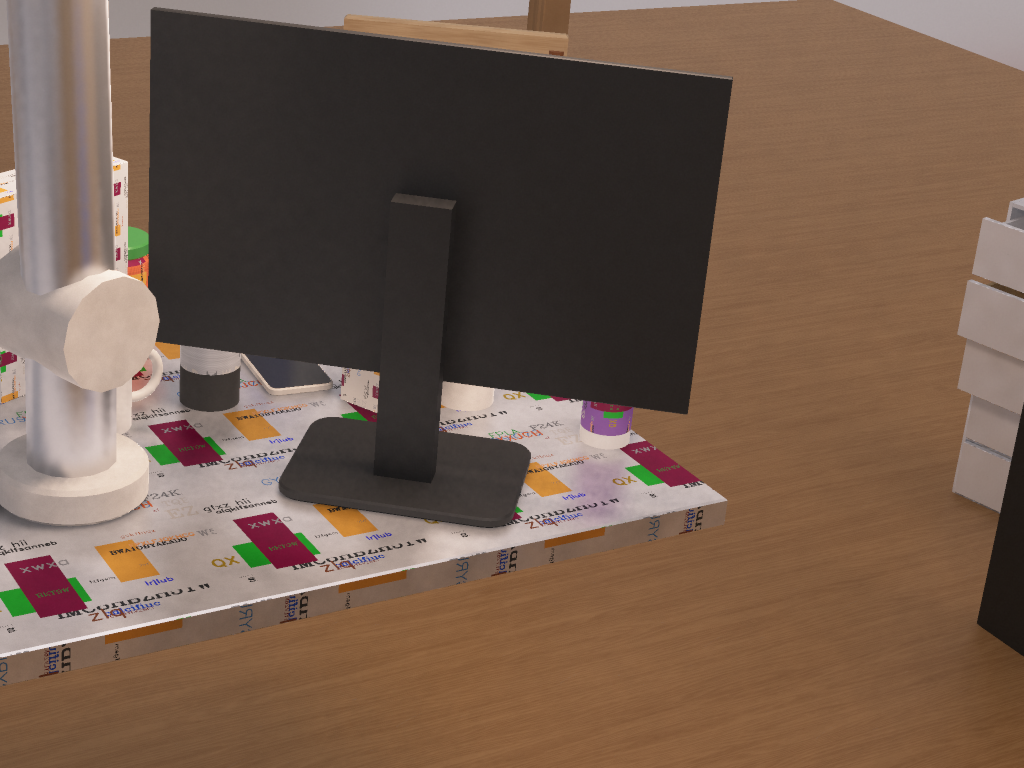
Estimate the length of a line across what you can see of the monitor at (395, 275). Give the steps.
Actual size ≈ 50.8 cm
Endpoints: (149, 246), (700, 313)
Size in pixels = √((700 − 149)² + (313 − 246)²) = 555 px
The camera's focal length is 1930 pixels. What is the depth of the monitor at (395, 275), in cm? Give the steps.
Distance from the camera = focal length × actual size ÷ size in pixels = 1930 × 50.8 ÷ 555 = 176.7 cm
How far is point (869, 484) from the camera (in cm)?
391.9
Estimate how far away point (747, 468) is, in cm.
393.8
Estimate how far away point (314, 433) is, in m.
1.880
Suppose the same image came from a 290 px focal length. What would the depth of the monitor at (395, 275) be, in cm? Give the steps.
Distance from the camera = focal length × actual size ÷ size in pixels = 290 × 50.8 ÷ 555 = 26.5 cm
